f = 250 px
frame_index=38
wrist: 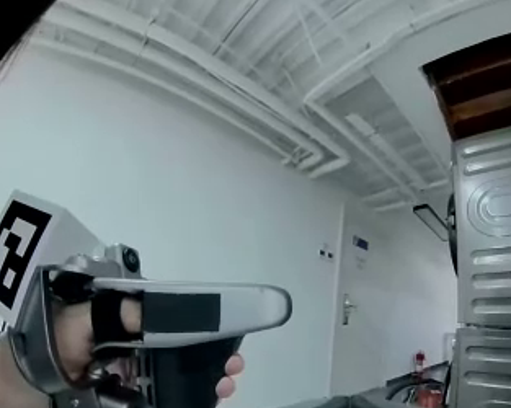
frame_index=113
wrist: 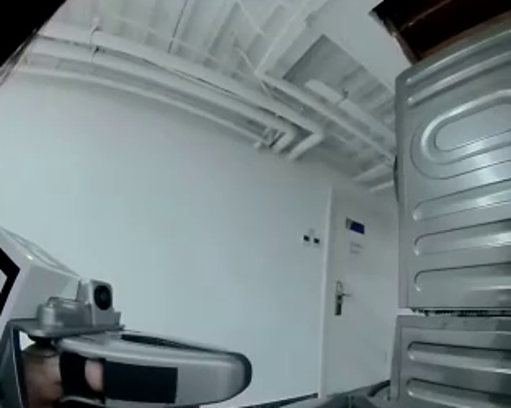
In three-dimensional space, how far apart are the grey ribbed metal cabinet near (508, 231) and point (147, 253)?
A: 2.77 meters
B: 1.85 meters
B: 1.85 meters
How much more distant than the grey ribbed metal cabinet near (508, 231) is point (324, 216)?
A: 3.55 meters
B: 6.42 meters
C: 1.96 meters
C: 1.96 meters
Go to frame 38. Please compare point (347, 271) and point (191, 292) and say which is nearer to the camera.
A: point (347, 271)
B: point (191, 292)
B: point (191, 292)
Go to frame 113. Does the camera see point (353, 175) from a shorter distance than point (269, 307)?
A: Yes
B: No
B: No
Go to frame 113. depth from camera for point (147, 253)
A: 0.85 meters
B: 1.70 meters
B: 1.70 meters
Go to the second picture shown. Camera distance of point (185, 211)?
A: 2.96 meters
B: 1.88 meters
B: 1.88 meters
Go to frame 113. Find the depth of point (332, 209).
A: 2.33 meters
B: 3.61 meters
A: 2.33 meters
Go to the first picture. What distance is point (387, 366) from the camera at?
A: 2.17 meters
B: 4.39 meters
A: 2.17 meters
